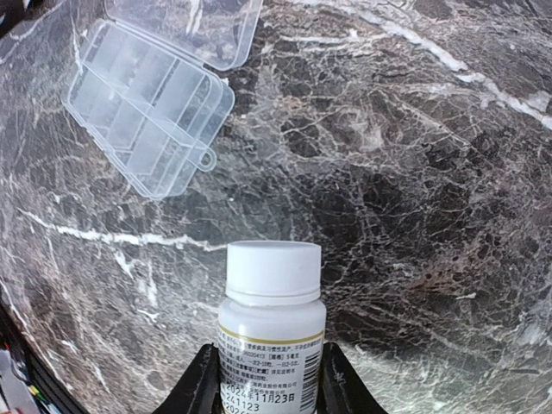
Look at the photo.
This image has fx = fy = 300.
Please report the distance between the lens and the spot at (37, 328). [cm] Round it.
roughly 24 cm
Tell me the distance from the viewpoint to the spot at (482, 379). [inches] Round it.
roughly 4 in
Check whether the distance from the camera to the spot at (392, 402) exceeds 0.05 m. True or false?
true
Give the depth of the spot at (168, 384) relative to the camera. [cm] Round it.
roughly 16 cm
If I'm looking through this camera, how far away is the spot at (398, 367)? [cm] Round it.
roughly 11 cm
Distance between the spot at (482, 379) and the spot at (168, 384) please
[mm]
roughly 177 mm
